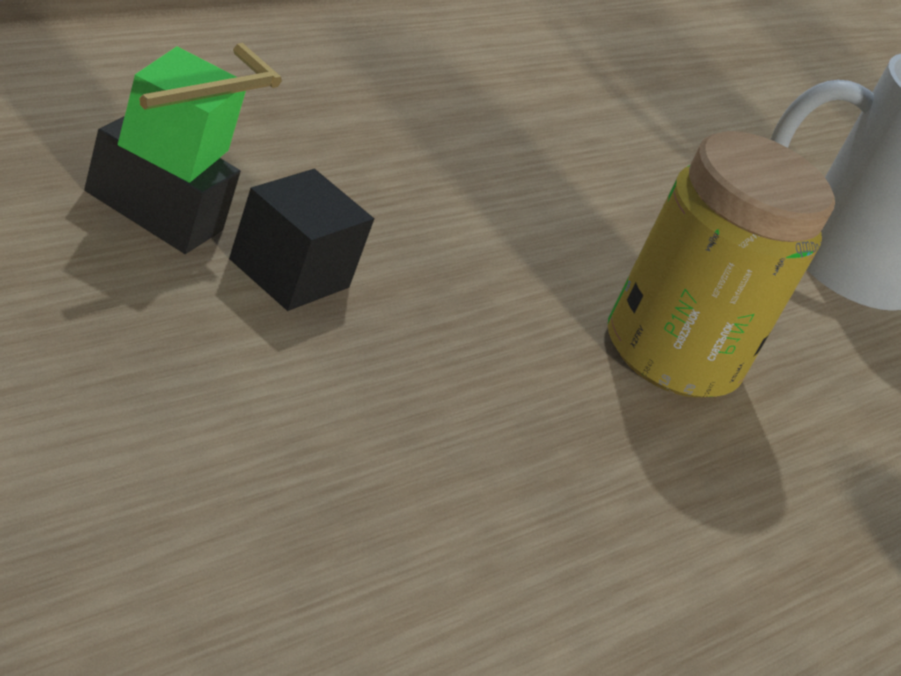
- range to the hex key at (x=218, y=86): 659 mm
- range to the block at (x=160, y=192): 679 mm
- range to the jar at (x=720, y=264): 679 mm
- range to the mug at (x=860, y=191): 817 mm
- range to the point at (x=492, y=499): 632 mm
- range to the point at (x=393, y=669): 549 mm
- the point at (x=371, y=273) distance from viewpoint: 722 mm
